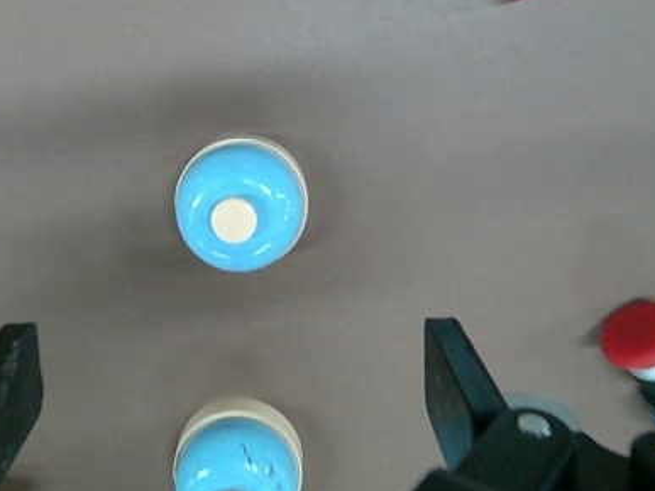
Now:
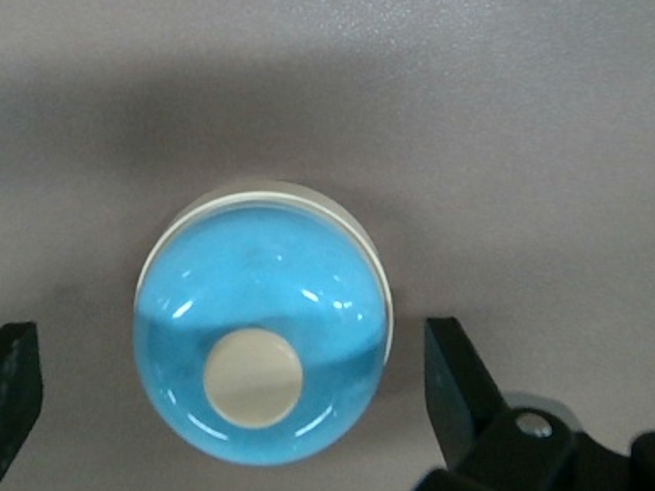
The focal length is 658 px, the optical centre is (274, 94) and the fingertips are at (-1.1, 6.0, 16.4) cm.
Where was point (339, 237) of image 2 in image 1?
[278, 161]
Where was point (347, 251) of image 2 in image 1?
[282, 168]
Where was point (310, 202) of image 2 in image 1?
[264, 143]
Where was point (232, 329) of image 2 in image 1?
[224, 199]
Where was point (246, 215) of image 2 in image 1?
[231, 148]
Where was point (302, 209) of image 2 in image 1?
[260, 146]
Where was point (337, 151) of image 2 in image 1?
[279, 118]
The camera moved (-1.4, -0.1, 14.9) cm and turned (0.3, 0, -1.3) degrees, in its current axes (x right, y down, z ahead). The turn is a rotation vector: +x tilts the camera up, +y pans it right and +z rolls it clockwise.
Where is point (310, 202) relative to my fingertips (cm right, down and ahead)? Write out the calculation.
Same point in image 1: (264, 143)
Lens distortion: small
Corrected for the turn = (264, 143) rotated by (-0.3, 0, 1.3) degrees = (263, 146)
Disparity in y = 146 - 202 = -56 px
Pixels from centre = 146 - 94 = 52 px
Depth = (focal length · move down - pixels from centre · move ahead) / disparity = (658 · (-0.1) - 52 · 14.9) / (-56) = (-65.8 - 774.8) / (-56) = -840.6 / (-56) = 15.0 cm
Right of the camera = (x - centre x) · depth / focal length = (310 - 274) · 15.0 / 658 = 0.8 cm
Down from the camera = (y - centre y) · depth / focal length = (202 - 94) · 15.0 / 658 = 2.5 cm
Offset = (right, down, depth) - fingertips = (0.8, 2.5, 15.0) - (-1.1, 6.0, 16.4) = (1.9, -3.5, -1.4) cm
Between the fingers? no
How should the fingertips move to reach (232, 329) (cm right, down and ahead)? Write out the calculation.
Same point in image 1: (224, 199)
Lens distortion: small
Corrected for the turn = (224, 199) rotated by (-0.3, 0, 1.3) degrees = (222, 201)
Disparity in y = 201 - 329 = -128 px
Pixels from centre = 201 - 94 = 107 px
Depth = (focal length · move down - pixels from centre · move ahead) / disparity = (658 · (-0.1) - 107 · 14.9) / (-128) = (-65.8 - 1594.3) / (-128) = -1660.1 / (-128) = 13.0 cm
Right of the camera = (x - centre x) · depth / focal length = (232 - 274) · 13.0 / 658 = -0.8 cm
Down from the camera = (y - centre y) · depth / focal length = (329 - 94) · 13.0 / 658 = 4.6 cm
Offset = (right, down, depth) - fingertips = (-0.8, 4.6, 13.0) - (-1.1, 6.0, 16.4) = (0.3, -1.4, -3.4) cm
Between the fingers? maybe
